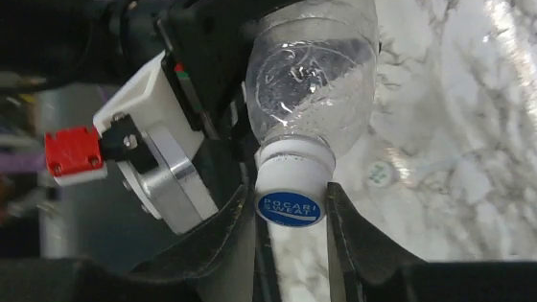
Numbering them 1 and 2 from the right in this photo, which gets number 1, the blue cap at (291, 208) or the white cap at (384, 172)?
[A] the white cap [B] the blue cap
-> A
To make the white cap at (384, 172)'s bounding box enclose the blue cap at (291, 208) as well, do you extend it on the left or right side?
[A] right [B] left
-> B
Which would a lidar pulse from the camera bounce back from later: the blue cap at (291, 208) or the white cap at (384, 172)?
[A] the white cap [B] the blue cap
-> A
